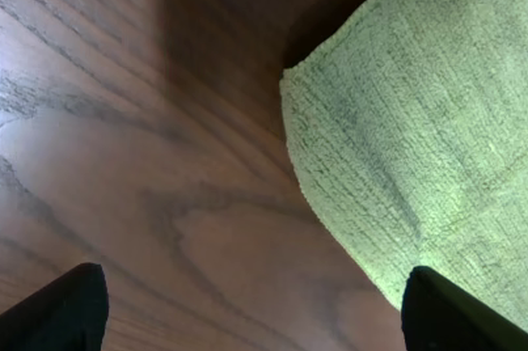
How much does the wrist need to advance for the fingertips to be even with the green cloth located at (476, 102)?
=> About 0.134m
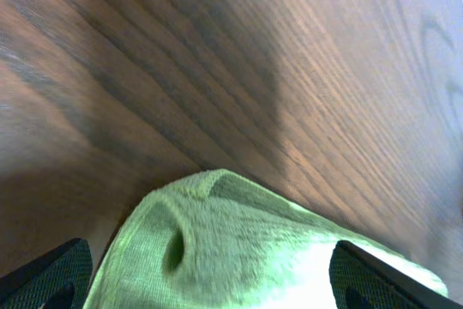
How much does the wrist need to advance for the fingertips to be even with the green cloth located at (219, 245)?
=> About 0.034m
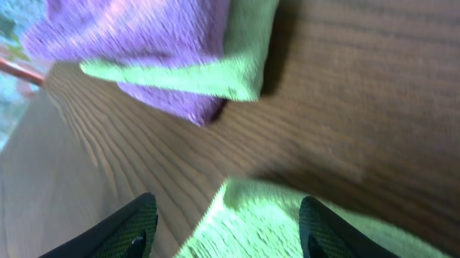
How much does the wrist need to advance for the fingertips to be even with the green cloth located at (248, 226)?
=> About 0.027m
